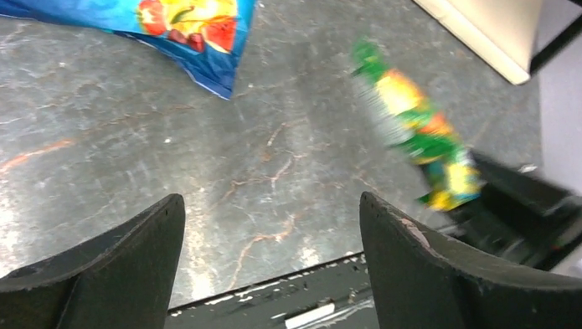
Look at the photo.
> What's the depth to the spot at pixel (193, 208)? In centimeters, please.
~35.2 centimeters
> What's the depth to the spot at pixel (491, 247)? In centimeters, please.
~24.7 centimeters
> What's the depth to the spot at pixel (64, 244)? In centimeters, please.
~29.3 centimeters
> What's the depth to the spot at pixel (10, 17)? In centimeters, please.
~26.7 centimeters
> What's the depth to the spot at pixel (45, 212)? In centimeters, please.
~28.5 centimeters
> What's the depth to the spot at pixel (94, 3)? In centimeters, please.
~26.6 centimeters
